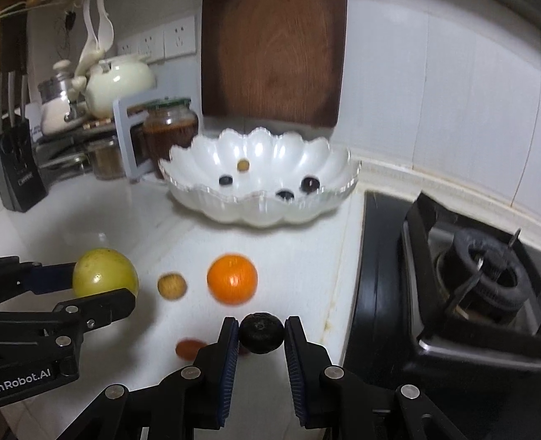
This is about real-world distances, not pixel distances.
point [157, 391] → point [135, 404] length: 1 cm
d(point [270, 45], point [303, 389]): 48 cm
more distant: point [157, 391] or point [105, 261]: Point [105, 261]
